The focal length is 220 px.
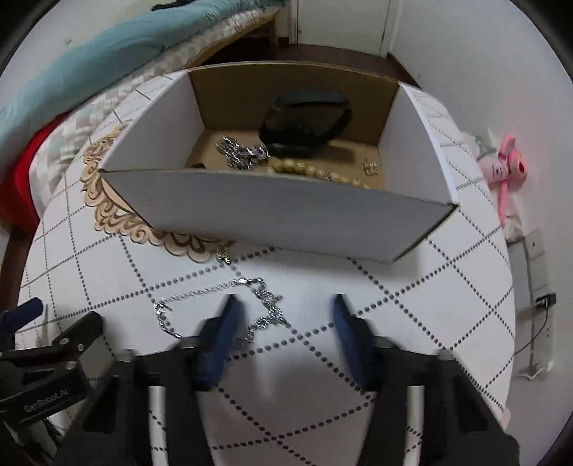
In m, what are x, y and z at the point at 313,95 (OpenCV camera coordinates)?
(0.020, -0.104, 0.129)

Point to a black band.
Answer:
(304, 122)

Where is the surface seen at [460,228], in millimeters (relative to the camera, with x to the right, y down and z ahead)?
(151, -13, 147)

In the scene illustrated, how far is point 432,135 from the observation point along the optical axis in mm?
89

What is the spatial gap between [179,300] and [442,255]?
0.189 m

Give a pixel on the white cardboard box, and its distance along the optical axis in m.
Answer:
(287, 211), 0.100 m

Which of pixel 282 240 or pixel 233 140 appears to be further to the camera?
pixel 233 140

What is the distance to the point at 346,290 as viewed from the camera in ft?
0.426

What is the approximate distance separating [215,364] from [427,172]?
0.133 m

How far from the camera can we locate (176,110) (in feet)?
0.449

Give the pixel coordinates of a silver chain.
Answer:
(275, 314)

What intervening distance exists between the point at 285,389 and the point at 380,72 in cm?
188.3

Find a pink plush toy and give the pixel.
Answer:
(502, 169)

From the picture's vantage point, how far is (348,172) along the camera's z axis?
165mm

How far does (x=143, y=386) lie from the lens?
0.058 metres

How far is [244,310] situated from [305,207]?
0.071 m

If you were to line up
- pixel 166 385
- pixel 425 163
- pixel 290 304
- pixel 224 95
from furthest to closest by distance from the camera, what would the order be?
pixel 224 95 > pixel 290 304 > pixel 425 163 > pixel 166 385

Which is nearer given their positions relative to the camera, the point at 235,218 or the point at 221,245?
the point at 235,218

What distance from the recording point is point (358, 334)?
0.282ft

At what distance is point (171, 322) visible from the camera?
0.121 metres

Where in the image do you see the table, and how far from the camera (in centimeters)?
[448,286], 12.8 centimeters

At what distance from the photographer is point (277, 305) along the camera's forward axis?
12.7 centimetres
